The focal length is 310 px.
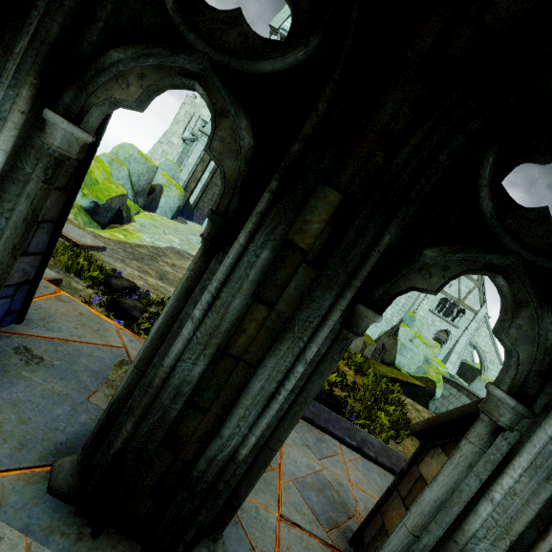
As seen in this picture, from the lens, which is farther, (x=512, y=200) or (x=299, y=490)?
(x=299, y=490)

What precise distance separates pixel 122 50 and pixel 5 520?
288 centimetres

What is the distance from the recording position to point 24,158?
1.91 m

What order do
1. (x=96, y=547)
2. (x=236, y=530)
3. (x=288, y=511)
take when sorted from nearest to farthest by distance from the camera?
(x=96, y=547)
(x=236, y=530)
(x=288, y=511)

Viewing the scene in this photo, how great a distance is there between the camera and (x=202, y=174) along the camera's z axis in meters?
21.5

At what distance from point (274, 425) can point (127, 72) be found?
95.8 inches

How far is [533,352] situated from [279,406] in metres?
1.66

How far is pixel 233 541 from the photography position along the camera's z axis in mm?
2546

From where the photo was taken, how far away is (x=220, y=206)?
1917 mm

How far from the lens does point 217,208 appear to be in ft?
6.30

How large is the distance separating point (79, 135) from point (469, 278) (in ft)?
109

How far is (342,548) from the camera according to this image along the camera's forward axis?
3097mm

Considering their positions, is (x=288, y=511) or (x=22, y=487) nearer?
(x=22, y=487)

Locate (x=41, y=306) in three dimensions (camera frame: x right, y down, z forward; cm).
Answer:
(-291, 37, 379)

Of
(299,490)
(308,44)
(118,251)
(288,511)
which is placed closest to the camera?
(308,44)

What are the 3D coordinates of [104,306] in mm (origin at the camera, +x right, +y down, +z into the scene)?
(-2800, 489, 4987)

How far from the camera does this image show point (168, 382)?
6.40ft

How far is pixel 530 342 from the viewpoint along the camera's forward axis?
1.96 meters

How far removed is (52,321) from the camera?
365 cm

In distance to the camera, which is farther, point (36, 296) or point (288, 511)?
point (36, 296)

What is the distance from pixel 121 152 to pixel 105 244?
9391 millimetres

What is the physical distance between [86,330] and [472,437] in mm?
4130

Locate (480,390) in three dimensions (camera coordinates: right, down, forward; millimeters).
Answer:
(16505, 9189, 24851)
